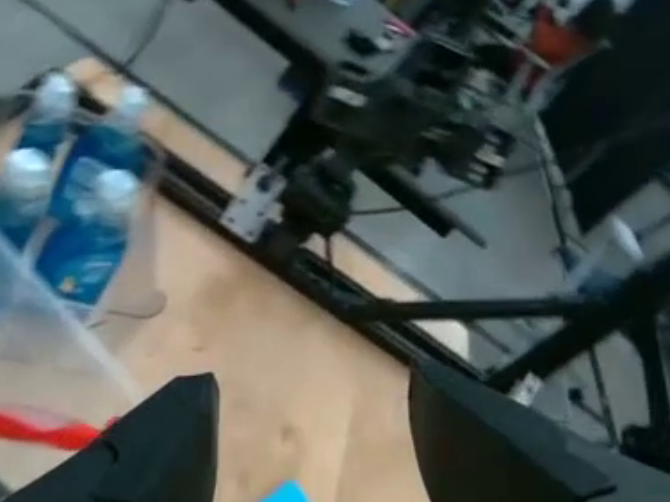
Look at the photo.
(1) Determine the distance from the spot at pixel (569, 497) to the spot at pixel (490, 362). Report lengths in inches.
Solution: 35.7 in
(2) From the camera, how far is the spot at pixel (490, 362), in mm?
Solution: 930 mm
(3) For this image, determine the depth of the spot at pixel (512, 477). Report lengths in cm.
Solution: 7.2 cm
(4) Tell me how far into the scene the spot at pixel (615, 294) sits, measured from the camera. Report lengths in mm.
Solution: 724 mm
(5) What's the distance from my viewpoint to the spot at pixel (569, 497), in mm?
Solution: 62 mm
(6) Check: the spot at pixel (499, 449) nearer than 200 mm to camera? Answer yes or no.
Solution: yes
